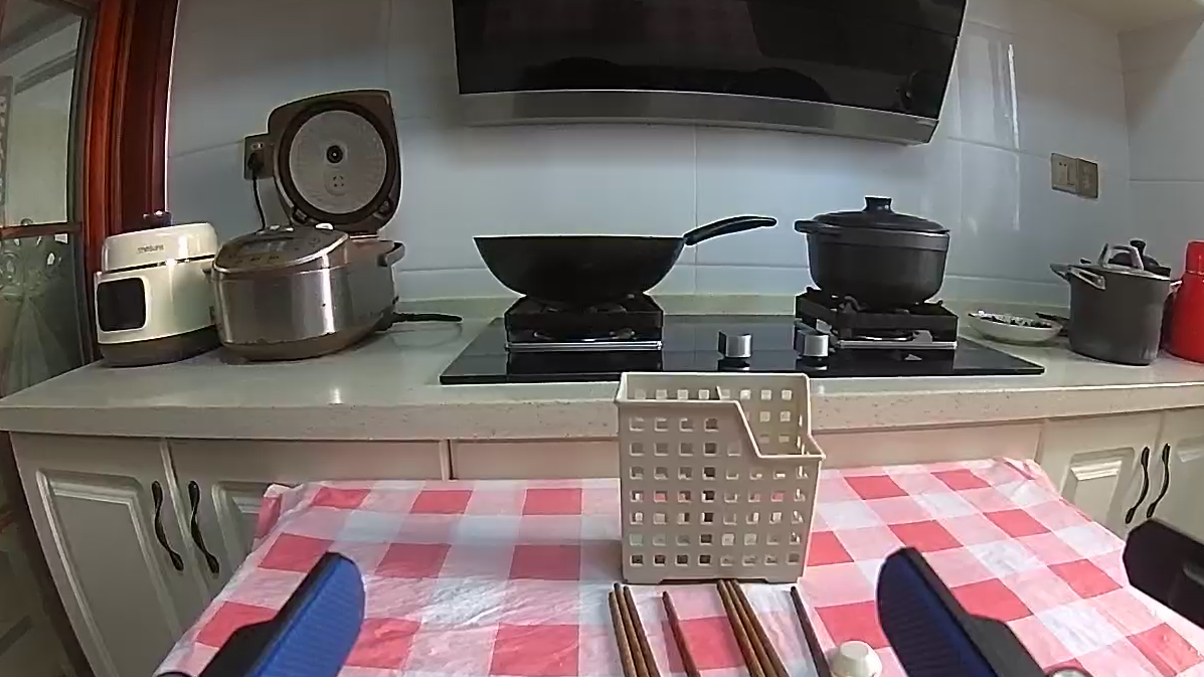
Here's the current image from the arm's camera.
[request] Is the black pot @ column 878, row 255 a place that the basket @ column 716, row 454 reaches by moving closer to the camera or farther from the camera?
[reply] Farther.
[request] Seen from the camera, does the wok @ column 554, row 268 appear closer or farther than the basket @ column 716, row 454?
[reply] Farther.
[request] which direction does the wok @ column 554, row 268 need to be dragged to reach the black pot @ column 878, row 255, right or left?
[reply] Right.
[request] I need to know whether the basket @ column 716, row 454 is too wide for fingers that open to 8.3 cm. Is it? Return a boolean.
[reply] True
[request] To get to the wok @ column 554, row 268, what vertical direction in the photo does the basket @ column 716, row 454 need to move in?
[reply] Up.
[request] In the image, should the black pot @ column 878, row 255 move up or down to reach the basket @ column 716, row 454?
[reply] Down.
